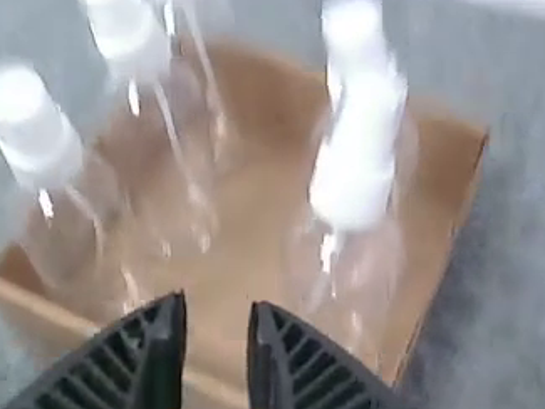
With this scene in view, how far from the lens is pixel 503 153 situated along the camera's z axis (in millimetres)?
402

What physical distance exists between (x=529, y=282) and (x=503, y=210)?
4.2 centimetres

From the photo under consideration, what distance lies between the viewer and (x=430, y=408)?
31.5cm

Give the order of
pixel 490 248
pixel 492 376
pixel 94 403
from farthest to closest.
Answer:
pixel 490 248, pixel 492 376, pixel 94 403

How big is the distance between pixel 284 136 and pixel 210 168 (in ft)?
0.14

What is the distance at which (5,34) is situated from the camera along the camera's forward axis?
0.48 meters

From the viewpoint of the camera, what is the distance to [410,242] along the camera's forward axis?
365 mm

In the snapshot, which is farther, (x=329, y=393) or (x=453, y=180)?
(x=453, y=180)

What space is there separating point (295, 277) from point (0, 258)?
13.0 cm

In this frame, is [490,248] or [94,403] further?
[490,248]

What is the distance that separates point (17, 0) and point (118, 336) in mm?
444

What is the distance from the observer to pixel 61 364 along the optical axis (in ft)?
0.34

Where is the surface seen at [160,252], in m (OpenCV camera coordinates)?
(-0.054, 0.023, 0.365)

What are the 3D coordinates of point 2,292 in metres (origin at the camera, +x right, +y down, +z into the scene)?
(-0.103, 0.034, 0.289)

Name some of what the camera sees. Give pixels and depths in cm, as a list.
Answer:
- bottles [358, 151]: 23.9 cm

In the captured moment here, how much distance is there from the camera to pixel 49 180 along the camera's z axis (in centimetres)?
23.4

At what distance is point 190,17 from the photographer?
12.67 inches

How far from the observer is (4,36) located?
0.48m
